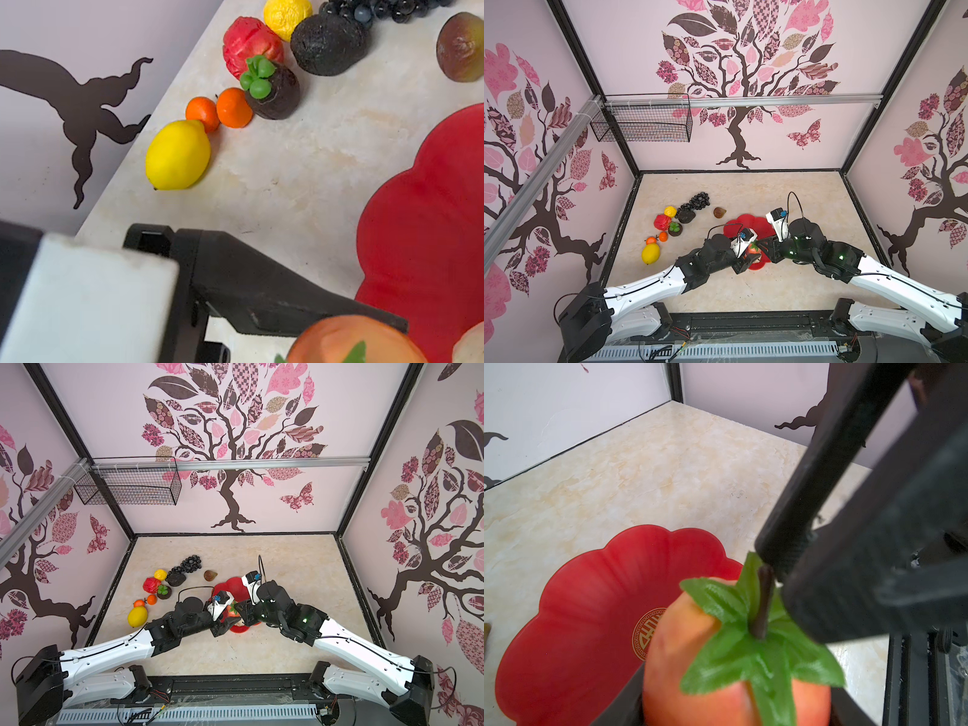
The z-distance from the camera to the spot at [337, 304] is 5.5 inches.
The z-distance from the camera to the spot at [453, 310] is 11.2 inches.
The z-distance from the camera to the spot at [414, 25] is 16.9 inches.
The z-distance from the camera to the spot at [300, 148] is 18.0 inches.
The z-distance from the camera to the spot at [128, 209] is 24.0 inches.
